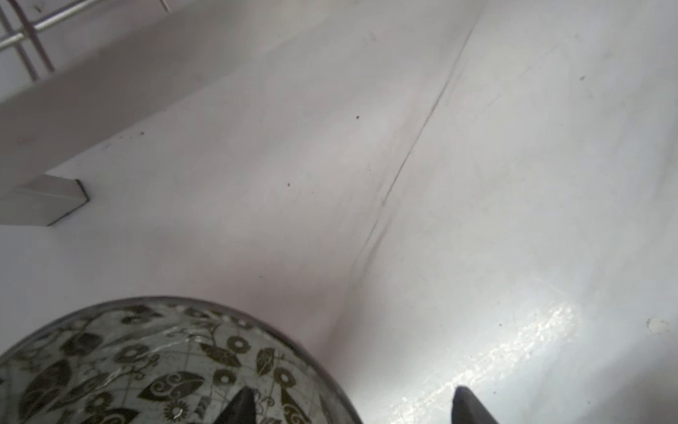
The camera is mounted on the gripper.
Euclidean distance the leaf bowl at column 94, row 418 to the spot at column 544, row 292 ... 179 mm
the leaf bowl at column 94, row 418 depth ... 116 mm
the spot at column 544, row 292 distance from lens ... 139 mm
